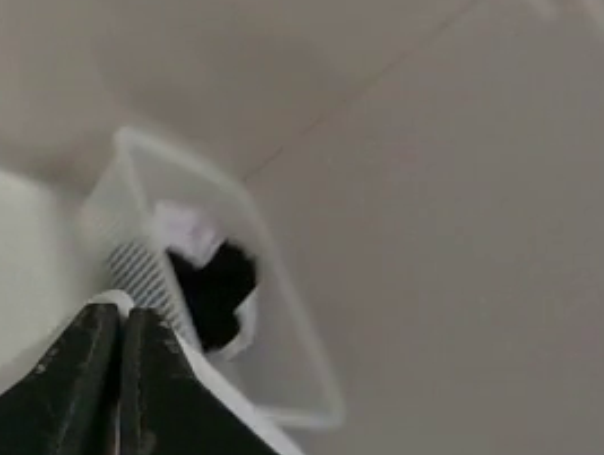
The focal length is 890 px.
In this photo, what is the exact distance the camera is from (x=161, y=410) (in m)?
0.095

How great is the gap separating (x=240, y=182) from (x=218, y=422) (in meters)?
1.048

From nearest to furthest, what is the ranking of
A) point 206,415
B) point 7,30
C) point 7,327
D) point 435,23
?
point 206,415 → point 7,327 → point 7,30 → point 435,23

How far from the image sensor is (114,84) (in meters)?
0.914

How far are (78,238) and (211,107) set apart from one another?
0.777 feet

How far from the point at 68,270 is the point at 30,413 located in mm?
772

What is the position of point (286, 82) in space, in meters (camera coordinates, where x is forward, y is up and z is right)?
(1.025, 0.166, -0.021)

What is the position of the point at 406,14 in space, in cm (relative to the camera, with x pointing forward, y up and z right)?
(100.3, 23.4, 11.0)

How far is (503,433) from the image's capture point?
2.979 ft

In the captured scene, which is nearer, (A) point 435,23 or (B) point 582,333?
(B) point 582,333

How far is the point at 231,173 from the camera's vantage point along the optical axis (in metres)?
1.128

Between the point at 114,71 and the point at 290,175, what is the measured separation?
0.982 feet

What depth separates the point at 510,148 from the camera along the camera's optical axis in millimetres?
964

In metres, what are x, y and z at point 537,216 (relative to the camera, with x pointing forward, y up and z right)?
(0.935, 0.011, 0.230)

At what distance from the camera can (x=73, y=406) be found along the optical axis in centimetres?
9.6

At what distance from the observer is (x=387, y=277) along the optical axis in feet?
3.332

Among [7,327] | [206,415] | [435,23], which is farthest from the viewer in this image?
[435,23]

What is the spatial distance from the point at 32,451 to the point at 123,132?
91.3 cm

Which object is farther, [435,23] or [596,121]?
[435,23]

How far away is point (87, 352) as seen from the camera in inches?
4.53

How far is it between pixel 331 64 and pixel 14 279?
0.455 metres

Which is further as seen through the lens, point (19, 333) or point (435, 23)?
point (435, 23)

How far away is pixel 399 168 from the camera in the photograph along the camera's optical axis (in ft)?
3.389
